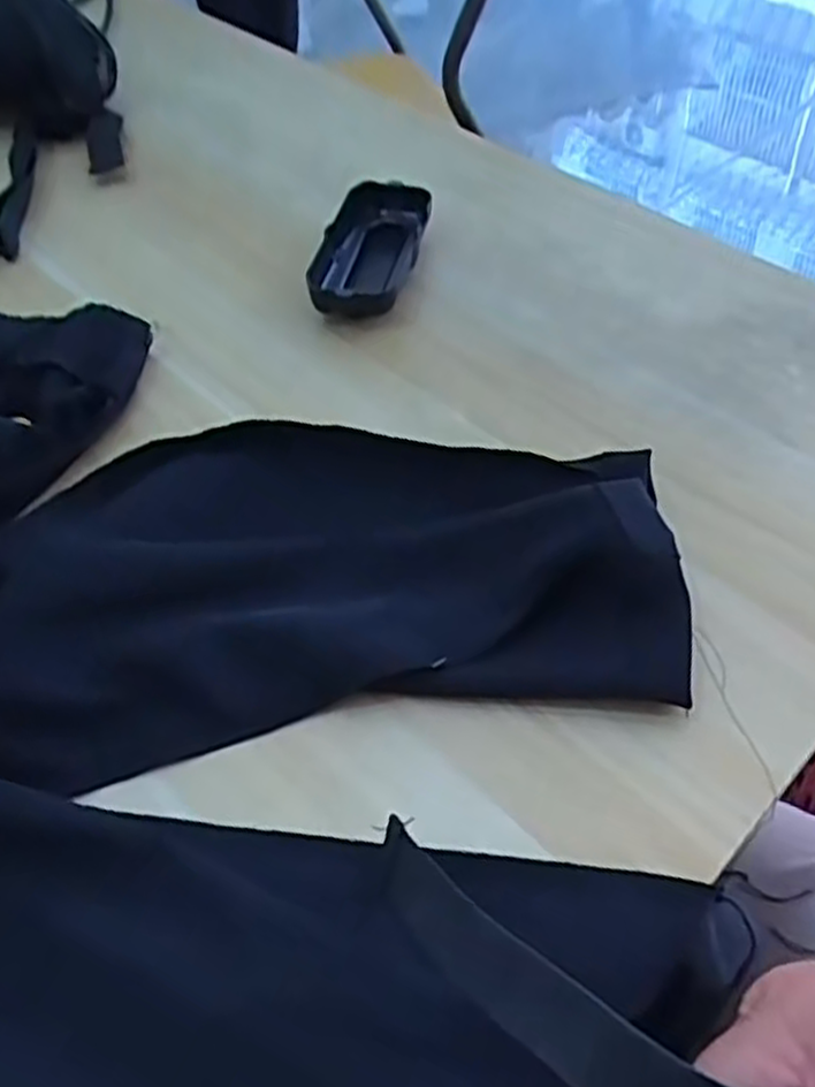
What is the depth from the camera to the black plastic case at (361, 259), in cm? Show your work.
Opposite edges: (399, 182), (339, 316)
True span across the line of sight ≈ 8.6 cm
Span in pixels = √((399 - 339)² + (316 - 182)²) = 147 px
Focal length ≈ 870 px
Distance = focal length × true span / span in pixels = 870 × 8.6 / 147 = 50.9 cm
